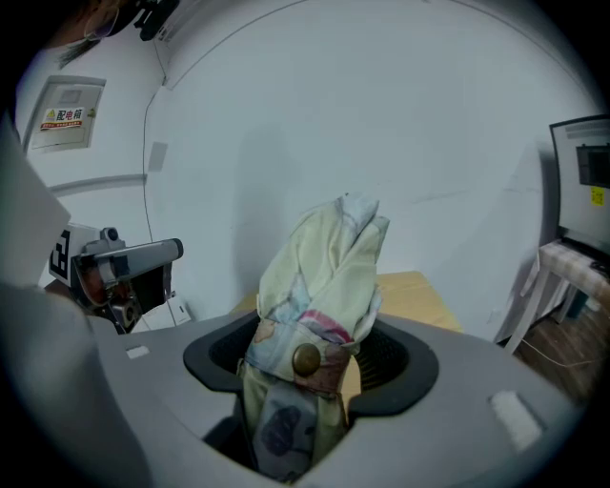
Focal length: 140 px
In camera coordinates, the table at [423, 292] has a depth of 0.31 m.
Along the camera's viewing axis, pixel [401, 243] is 0.41 m out.
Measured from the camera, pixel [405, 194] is 0.37 m away.
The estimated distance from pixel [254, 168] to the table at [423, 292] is 0.68 m.
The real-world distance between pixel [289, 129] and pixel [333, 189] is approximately 0.26 m.
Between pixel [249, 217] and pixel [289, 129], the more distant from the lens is pixel [249, 217].
